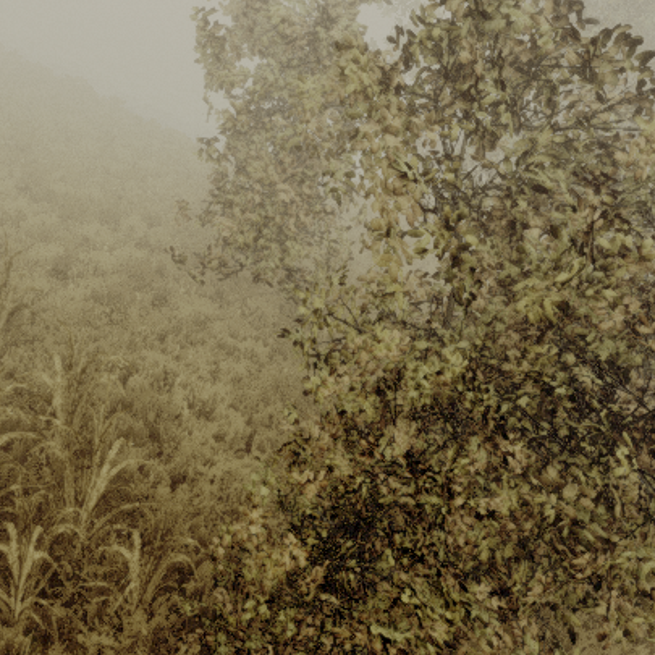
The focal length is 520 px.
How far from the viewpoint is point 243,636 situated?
3091 millimetres

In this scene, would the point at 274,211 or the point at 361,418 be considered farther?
the point at 274,211

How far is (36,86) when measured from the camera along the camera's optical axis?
16.7 metres

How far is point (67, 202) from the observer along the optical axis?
9061mm

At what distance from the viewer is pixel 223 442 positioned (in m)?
6.33

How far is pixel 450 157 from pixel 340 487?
8.36 feet

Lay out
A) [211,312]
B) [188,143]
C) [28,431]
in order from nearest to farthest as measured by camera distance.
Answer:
[28,431], [211,312], [188,143]

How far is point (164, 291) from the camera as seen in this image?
8578mm

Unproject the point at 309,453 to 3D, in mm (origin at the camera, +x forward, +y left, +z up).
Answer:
(2722, 100, -612)

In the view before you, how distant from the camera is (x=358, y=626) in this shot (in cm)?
253

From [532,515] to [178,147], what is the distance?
46.4ft

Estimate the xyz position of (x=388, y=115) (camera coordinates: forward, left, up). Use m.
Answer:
(3.24, -0.40, 1.39)

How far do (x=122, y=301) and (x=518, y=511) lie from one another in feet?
19.7

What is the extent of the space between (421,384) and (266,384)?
4.12 meters

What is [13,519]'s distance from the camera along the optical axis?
4.77 m

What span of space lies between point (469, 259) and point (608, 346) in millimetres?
1054

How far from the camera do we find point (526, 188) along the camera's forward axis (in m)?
3.77

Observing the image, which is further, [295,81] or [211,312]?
[211,312]

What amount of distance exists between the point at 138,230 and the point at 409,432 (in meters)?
7.94

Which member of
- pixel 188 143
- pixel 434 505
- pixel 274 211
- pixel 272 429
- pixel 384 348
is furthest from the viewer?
pixel 188 143

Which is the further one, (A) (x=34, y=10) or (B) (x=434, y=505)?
(A) (x=34, y=10)

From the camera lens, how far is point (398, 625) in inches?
98.1

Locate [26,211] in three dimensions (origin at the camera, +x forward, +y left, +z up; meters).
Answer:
(8.55, 5.30, 2.06)
